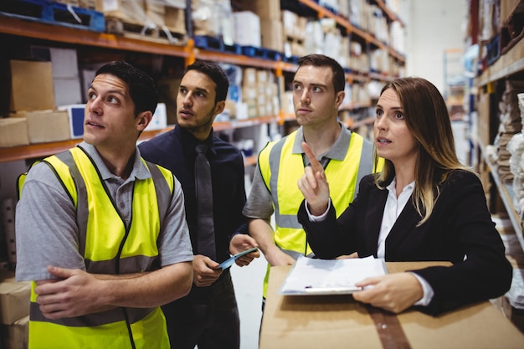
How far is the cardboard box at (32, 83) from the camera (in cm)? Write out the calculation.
Edge pixels: (32, 61), (32, 111)
Real size ≈ 28.7 cm
Apparent size = 111 − 61 = 50 px
Focal length ≈ 440 px
Distance from the camera = focal length × real size ÷ apparent size = 440 × 28.7 ÷ 50 = 252.6 cm
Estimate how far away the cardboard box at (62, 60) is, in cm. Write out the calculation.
Edge pixels: (63, 48), (63, 77)
Real size ≈ 19.8 cm
Apparent size = 77 − 48 = 29 px
Distance from the camera = focal length × real size ÷ apparent size = 440 × 19.8 ÷ 29 = 300.4 cm
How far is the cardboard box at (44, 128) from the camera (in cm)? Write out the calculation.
Edge pixels: (27, 126), (70, 126)
Real size ≈ 24.6 cm
Apparent size = 70 − 27 = 43 px
Distance from the camera = focal length × real size ÷ apparent size = 440 × 24.6 ÷ 43 = 251.7 cm
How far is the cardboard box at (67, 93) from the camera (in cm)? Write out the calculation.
Edge pixels: (67, 77), (67, 105)
Real size ≈ 18.4 cm
Apparent size = 105 − 77 = 28 px
Distance from the camera = focal length × real size ÷ apparent size = 440 × 18.4 ÷ 28 = 289.1 cm
